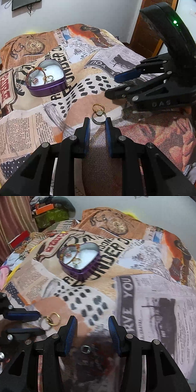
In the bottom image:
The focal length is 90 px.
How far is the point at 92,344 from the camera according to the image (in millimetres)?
102

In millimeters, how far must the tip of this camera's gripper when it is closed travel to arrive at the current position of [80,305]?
29

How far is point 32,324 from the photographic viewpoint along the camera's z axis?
0.108 meters

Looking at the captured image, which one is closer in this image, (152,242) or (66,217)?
(152,242)

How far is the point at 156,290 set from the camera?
15.0 cm

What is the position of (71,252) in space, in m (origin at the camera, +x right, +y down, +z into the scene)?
(-0.063, -0.102, 0.208)

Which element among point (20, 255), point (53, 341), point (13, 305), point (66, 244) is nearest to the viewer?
point (53, 341)

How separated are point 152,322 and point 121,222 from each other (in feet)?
1.774

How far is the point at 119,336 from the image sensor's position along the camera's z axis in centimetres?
8.0

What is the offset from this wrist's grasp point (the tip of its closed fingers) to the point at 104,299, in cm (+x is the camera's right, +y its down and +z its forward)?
(1.7, -3.0, 0.5)

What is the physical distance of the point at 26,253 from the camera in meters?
0.517

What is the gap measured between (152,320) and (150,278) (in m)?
0.081

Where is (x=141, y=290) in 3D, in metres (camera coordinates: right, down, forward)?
(0.074, -0.006, 0.146)

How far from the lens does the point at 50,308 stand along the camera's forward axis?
0.406 ft

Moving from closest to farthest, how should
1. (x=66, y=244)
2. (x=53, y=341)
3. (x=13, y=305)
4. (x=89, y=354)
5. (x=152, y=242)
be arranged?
(x=53, y=341), (x=89, y=354), (x=13, y=305), (x=66, y=244), (x=152, y=242)

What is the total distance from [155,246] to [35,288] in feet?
1.327

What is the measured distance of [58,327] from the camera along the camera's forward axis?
0.110 meters

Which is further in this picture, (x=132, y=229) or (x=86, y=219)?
(x=132, y=229)

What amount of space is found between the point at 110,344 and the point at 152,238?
604 mm

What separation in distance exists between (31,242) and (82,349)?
92.6 cm

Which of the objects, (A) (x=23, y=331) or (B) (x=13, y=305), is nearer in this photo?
(A) (x=23, y=331)

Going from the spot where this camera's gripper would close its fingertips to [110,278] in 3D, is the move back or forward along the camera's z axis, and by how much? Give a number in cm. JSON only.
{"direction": "forward", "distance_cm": 4.2}

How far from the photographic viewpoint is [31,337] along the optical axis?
0.298 ft

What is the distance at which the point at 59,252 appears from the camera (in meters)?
0.242

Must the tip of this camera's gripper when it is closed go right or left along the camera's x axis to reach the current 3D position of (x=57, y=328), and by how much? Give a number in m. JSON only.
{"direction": "left", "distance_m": 0.045}

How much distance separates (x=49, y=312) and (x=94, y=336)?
71mm

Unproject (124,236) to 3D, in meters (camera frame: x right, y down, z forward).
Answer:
(0.143, -0.299, 0.404)
